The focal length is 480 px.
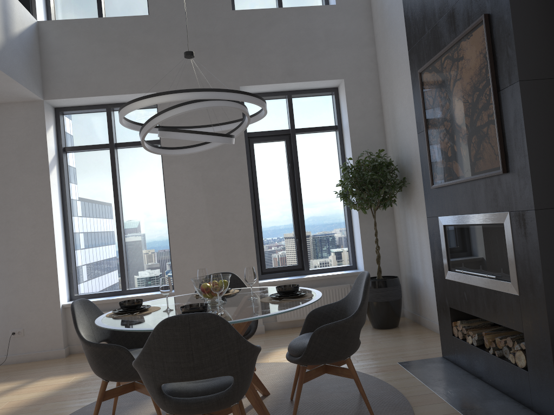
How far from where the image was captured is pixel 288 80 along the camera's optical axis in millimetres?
5905

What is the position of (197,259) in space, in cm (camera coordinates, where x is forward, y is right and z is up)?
(569, -95, -61)

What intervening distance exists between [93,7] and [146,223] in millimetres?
2884

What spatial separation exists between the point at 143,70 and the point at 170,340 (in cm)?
433

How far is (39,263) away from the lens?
18.1ft

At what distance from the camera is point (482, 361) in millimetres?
3428

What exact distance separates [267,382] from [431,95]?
2644 millimetres

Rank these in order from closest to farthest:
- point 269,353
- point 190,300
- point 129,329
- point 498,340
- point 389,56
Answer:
point 129,329
point 498,340
point 190,300
point 269,353
point 389,56

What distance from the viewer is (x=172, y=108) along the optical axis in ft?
9.65

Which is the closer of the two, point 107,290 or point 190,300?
point 190,300

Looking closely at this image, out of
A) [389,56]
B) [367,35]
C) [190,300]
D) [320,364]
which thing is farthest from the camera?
[367,35]

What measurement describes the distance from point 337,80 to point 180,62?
76.4 inches

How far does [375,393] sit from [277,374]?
95 cm

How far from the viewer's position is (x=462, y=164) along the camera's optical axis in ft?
11.2

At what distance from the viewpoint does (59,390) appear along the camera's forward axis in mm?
4251

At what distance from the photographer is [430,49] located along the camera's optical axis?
379 centimetres

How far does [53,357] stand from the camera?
548 cm

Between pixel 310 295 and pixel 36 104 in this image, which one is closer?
pixel 310 295

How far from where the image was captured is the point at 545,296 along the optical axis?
2.66 m

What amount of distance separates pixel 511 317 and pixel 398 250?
9.53 feet

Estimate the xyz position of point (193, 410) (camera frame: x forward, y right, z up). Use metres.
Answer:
(2.32, -0.40, -0.98)

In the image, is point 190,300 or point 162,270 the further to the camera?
point 162,270

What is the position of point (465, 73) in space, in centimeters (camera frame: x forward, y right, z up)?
(326, 128, 91)
